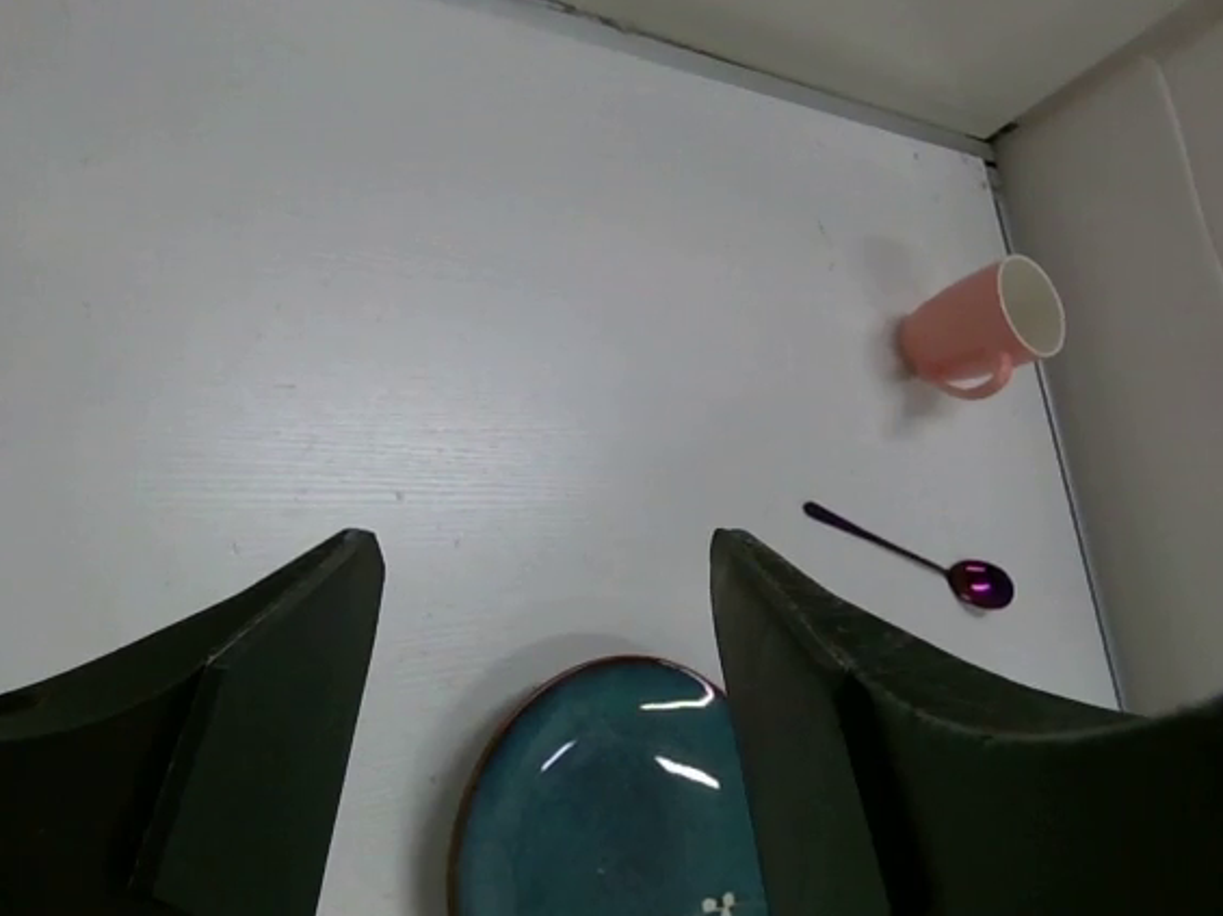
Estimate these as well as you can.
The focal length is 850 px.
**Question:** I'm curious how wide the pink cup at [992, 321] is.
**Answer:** 8 cm

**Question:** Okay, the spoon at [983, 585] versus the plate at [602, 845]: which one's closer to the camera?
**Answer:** the plate

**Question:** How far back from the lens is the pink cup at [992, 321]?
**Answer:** 62 cm

